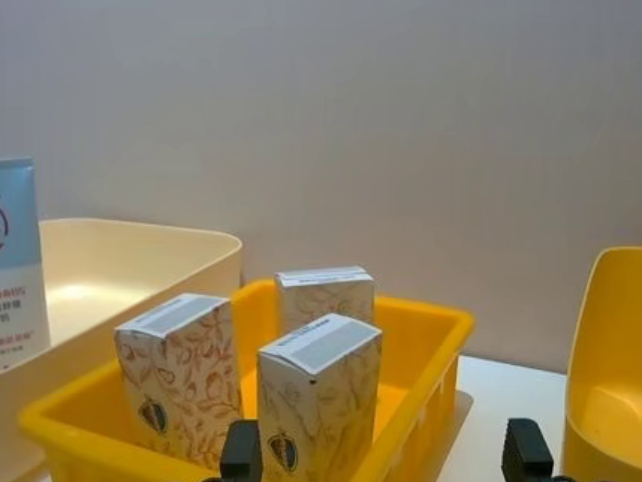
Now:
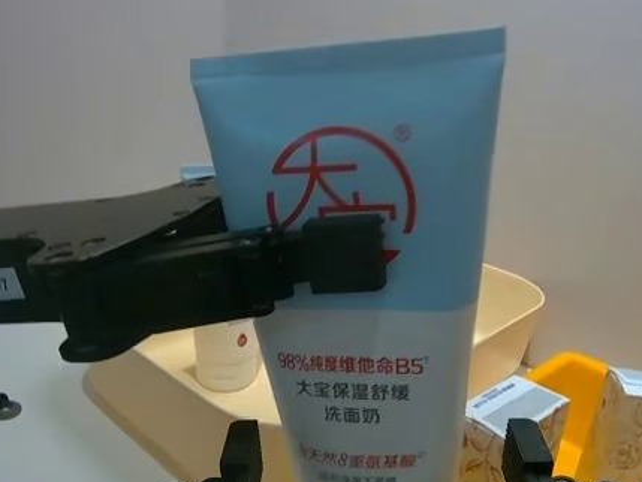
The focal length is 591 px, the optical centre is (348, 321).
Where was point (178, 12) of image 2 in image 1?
out of view
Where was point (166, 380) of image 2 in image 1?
out of view
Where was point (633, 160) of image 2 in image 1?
[280, 103]
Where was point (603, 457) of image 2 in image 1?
hidden
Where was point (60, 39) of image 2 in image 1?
out of view
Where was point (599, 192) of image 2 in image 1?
[262, 137]
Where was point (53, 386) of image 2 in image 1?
out of view
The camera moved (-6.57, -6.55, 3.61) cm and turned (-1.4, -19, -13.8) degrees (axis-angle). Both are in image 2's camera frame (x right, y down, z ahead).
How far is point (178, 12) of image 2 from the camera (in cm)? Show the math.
Same point in image 1: out of view, so can't triangulate
Depth ≈ 73.7 cm
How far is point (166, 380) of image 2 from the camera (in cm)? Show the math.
Same point in image 1: out of view, so can't triangulate
Depth ≈ 35.3 cm
